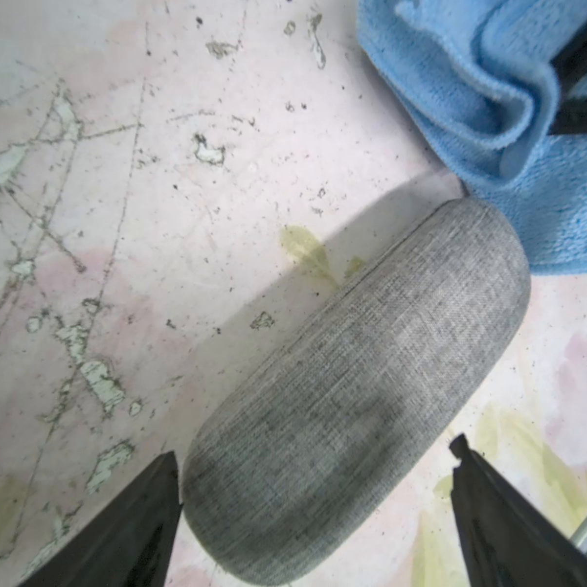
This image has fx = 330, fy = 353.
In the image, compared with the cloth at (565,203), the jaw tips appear lower.
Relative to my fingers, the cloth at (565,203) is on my right.
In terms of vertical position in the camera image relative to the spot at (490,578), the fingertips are further up.
